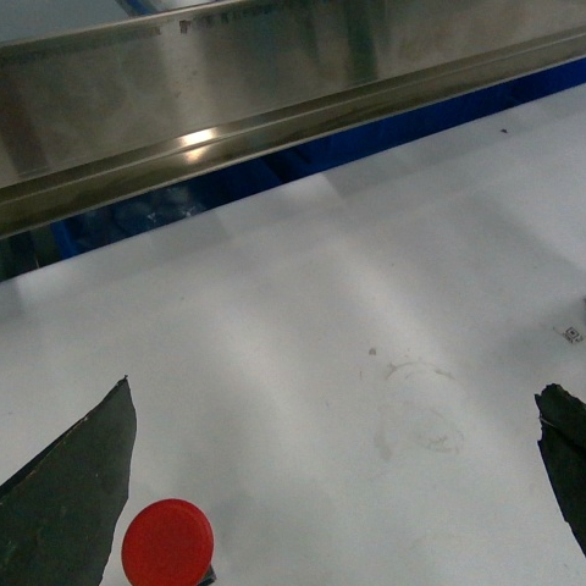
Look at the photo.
Input: In the picture, would the red cap seen at [170, 540] be moved right or left to get to the small QR tag?
Output: right
Input: With the camera as the reference point, is the small QR tag farther or closer than the red cap seen at [170, 540]?
Output: farther
Input: Which vertical direction in the image leads the gripper toward the red cap seen at [170, 540]?
Output: down
Input: If someone slid the red cap seen at [170, 540] over to the small QR tag, would it travel up or down in the frame?
Output: up
